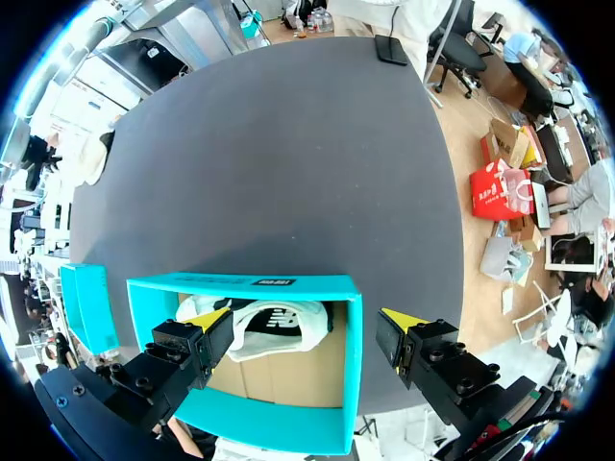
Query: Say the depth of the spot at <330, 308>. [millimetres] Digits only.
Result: 328
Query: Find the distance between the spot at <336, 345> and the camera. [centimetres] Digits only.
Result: 32.3
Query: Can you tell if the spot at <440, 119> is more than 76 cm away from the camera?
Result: yes
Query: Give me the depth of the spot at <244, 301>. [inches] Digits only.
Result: 11.0
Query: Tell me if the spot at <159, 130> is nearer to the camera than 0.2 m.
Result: no
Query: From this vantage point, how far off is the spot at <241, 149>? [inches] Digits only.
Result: 14.9
